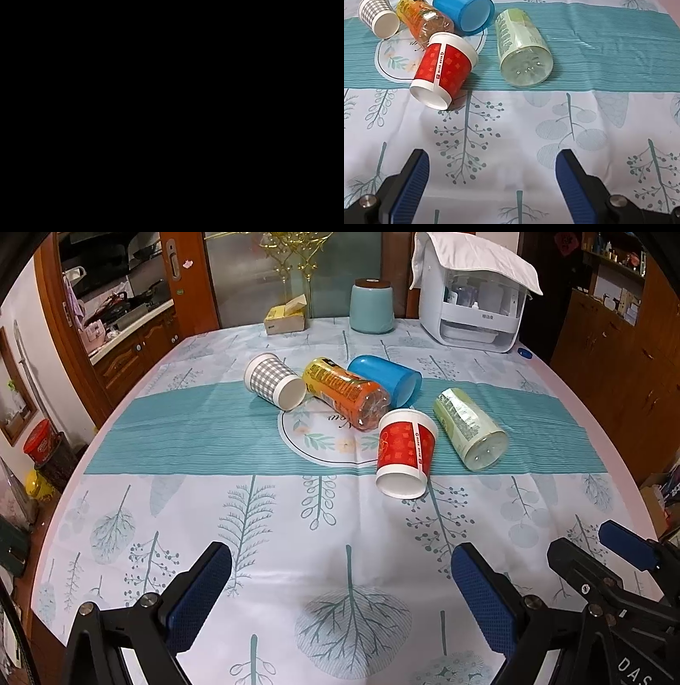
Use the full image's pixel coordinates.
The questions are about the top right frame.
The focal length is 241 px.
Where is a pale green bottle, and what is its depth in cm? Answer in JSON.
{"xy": [523, 47], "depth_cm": 26.4}
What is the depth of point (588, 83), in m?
0.303
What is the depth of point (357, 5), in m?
0.545
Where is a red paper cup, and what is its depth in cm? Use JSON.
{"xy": [445, 71], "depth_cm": 26.9}
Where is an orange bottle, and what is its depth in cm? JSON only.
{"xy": [425, 20], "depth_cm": 32.9}
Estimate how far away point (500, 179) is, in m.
0.233
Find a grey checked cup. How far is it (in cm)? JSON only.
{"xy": [375, 11], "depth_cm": 38.1}
